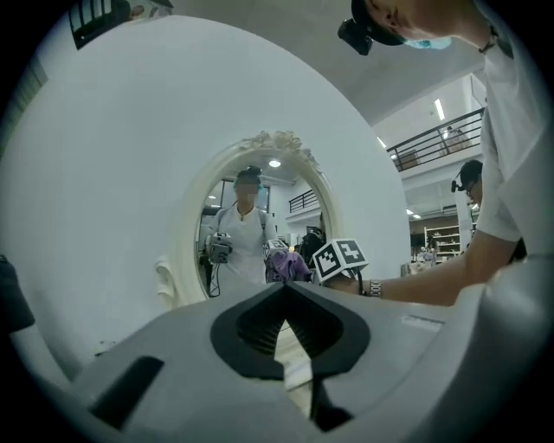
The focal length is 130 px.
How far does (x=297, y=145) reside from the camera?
412 millimetres

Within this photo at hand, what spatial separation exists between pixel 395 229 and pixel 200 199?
4.246ft

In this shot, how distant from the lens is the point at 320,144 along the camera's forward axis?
0.517 m

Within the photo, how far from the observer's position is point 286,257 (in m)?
0.380

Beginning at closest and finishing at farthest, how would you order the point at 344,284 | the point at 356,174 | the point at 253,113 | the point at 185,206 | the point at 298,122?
the point at 344,284
the point at 185,206
the point at 253,113
the point at 298,122
the point at 356,174

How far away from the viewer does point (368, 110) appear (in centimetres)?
282.1

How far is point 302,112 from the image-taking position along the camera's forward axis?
509 millimetres

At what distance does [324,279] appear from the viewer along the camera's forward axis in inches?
9.15

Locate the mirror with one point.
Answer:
[186, 252]

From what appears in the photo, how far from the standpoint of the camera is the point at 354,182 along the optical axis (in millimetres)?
603

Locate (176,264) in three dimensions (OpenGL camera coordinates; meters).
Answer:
(-0.234, -0.100, -0.241)

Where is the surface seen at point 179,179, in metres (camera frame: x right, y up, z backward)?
(-0.246, 0.099, -0.267)

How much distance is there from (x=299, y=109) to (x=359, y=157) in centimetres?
46.8

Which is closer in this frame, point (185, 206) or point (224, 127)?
point (185, 206)

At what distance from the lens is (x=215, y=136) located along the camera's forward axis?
12.41 inches

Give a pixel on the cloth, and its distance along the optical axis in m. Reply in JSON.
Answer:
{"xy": [287, 266], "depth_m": 0.364}

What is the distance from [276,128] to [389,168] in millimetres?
1371

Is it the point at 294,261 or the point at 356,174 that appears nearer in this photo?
the point at 294,261

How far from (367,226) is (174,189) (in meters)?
0.791
